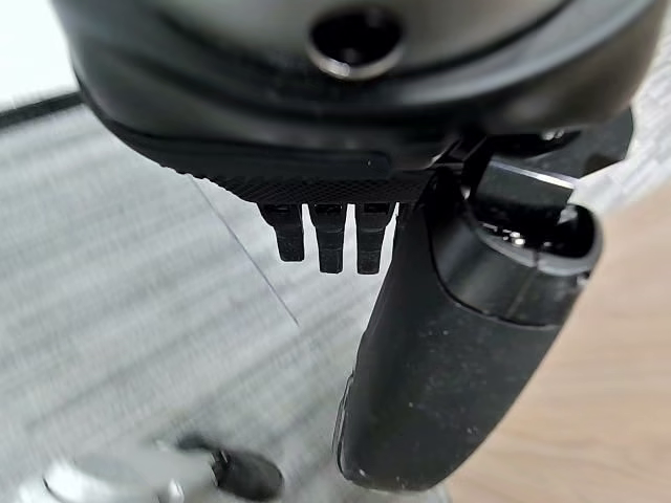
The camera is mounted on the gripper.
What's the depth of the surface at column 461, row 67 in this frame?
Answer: 4.4cm.
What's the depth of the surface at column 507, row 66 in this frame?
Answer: 4.3cm.
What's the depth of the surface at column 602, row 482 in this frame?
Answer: 26.7cm.
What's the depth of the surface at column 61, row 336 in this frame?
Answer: 49.8cm.
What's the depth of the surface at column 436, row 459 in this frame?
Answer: 7.2cm.
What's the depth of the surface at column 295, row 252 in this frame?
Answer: 17.6cm.
